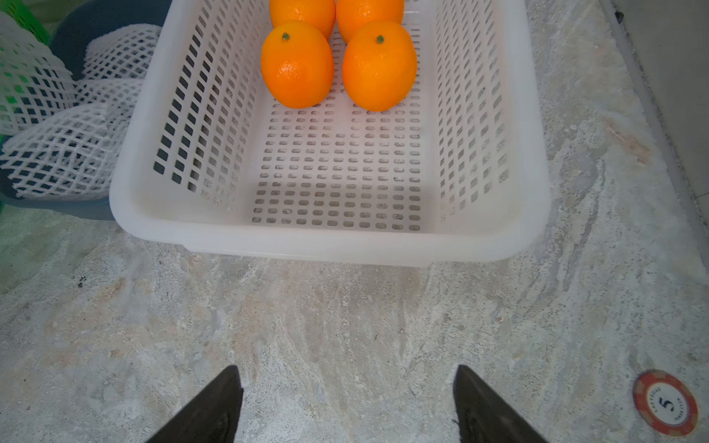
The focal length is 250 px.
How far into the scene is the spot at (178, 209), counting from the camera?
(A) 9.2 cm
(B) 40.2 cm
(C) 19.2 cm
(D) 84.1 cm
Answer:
(C) 19.2 cm
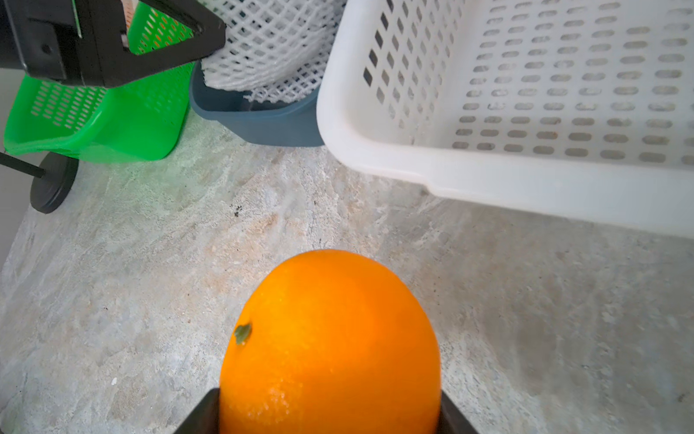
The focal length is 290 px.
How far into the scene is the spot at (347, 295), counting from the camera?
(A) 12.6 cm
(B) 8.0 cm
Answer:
(B) 8.0 cm
